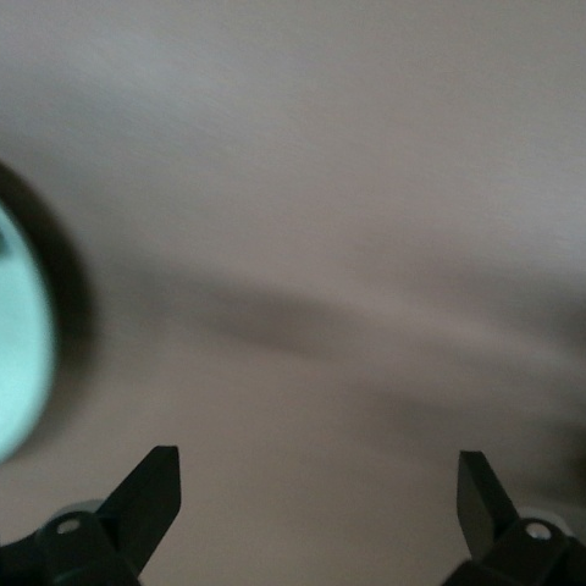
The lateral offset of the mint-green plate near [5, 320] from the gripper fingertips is 17.8 cm to the left.
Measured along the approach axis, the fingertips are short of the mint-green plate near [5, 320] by 9.6 cm.
